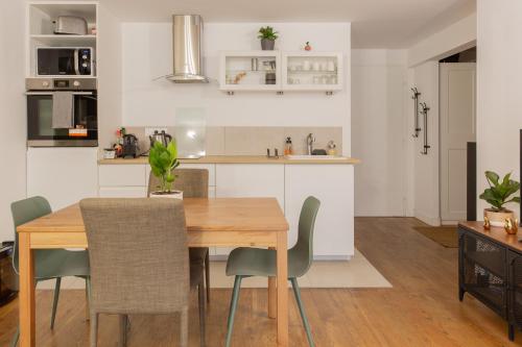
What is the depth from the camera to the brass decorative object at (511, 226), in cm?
267.7
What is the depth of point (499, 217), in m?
2.859
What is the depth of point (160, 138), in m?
4.621
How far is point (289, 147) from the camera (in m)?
4.781
